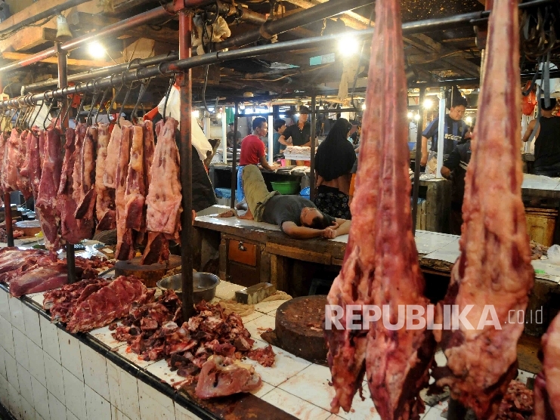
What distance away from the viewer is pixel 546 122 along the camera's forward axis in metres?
8.71

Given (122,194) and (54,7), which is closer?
(122,194)

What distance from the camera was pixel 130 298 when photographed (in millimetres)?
3589

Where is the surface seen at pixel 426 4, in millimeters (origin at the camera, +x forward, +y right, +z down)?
(3802, 1326, -1856)

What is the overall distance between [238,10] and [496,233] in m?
2.49

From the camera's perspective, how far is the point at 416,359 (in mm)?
1463

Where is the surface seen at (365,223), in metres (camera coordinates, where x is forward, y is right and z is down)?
(1.58, 0.32, 0.05)

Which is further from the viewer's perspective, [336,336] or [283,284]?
[283,284]

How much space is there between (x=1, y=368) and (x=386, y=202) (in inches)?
204

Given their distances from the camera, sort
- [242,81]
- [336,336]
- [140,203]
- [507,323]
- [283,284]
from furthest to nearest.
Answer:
1. [242,81]
2. [283,284]
3. [140,203]
4. [336,336]
5. [507,323]

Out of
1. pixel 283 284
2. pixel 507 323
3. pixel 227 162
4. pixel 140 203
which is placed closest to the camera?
pixel 507 323

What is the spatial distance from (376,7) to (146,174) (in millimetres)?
2263

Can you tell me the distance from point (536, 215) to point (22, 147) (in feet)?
24.0

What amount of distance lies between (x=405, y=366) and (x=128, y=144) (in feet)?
8.67

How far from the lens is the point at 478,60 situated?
5.70 meters

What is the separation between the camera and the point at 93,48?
4.31m

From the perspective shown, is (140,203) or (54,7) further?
(54,7)

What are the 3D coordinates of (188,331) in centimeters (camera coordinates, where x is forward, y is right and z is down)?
(293, -64, 85)

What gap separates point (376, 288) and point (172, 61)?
6.94 feet

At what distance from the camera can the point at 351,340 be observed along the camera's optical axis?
162 centimetres

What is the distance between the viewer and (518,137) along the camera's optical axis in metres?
1.27

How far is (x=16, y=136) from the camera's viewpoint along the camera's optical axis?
4.95 meters

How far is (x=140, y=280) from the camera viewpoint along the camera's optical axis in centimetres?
391
